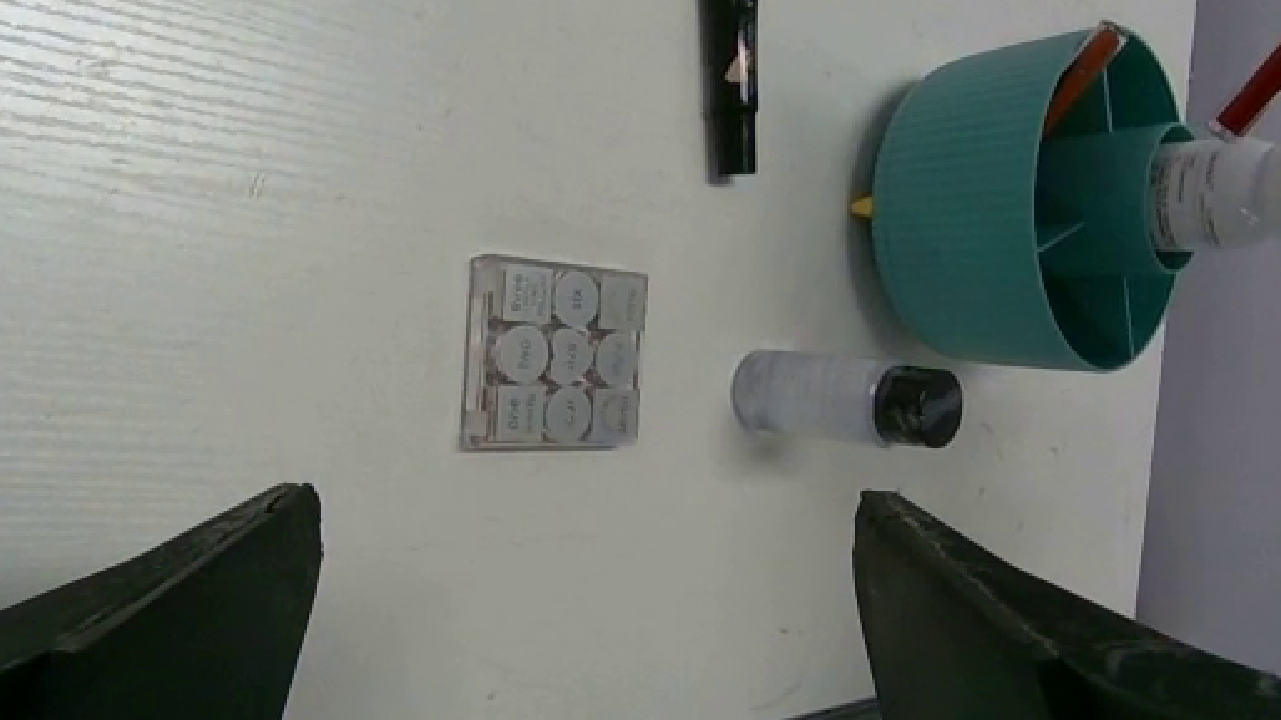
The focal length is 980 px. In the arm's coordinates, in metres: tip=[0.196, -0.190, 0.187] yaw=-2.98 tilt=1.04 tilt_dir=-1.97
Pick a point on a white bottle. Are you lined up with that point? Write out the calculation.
White bottle: pixel (1219, 193)
Spot straight below the gripper: (193, 427)
Error right in the image ≈ 0.332 m
Error up in the image ≈ 0.083 m
Image right, in the arm's axes = (cos(yaw), sin(yaw)) = (cos(-2.98), sin(-2.98)) = (-0.987, -0.161)
Image up, in the arm's axes = (-sin(yaw), cos(yaw)) = (0.161, -0.987)
Move = error right * image right + error up * image up = 0.332 * (-0.987, -0.161) + 0.083 * (0.161, -0.987) = (-0.314, -0.135) m
Target = tip + move = (0.196, -0.190) + (-0.314, -0.135) = (-0.118, -0.325) m
Length of the move = sqrt((-0.314)^2 + (-0.135)^2) = 0.342 m
Lined up (within 0.02 m)? 0.342 >= 0.02, so no
